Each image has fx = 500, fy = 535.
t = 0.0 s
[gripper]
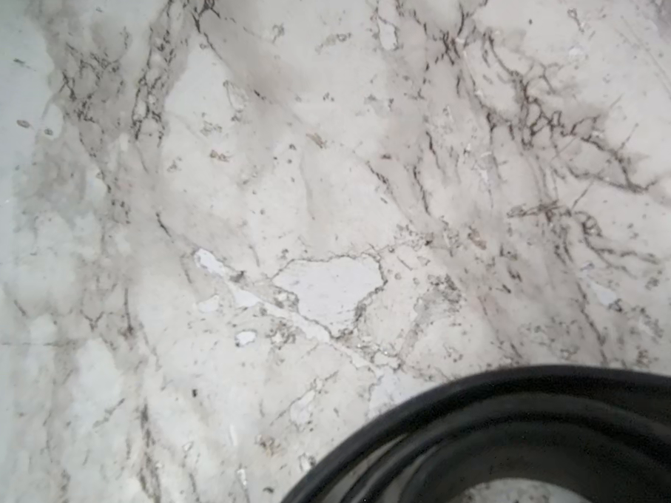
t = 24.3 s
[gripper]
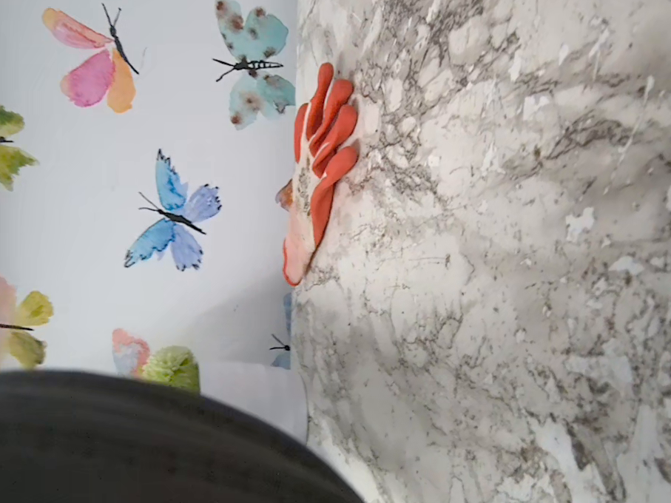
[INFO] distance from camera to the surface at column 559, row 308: 204 mm
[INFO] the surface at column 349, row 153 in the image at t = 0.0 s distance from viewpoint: 165 mm
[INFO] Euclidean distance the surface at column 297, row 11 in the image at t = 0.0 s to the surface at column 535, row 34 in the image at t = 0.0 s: 88 mm
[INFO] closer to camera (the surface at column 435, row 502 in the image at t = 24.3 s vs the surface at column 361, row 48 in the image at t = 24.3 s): the surface at column 435, row 502 in the image at t = 24.3 s
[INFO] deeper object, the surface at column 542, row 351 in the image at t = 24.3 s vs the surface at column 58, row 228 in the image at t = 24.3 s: the surface at column 58, row 228 in the image at t = 24.3 s
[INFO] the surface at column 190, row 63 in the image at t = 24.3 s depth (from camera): 656 mm
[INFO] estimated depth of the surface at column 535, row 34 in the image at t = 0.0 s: 184 mm
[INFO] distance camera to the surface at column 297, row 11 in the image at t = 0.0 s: 195 mm
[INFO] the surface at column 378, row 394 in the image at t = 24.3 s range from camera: 380 mm
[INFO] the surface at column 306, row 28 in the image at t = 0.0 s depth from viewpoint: 191 mm
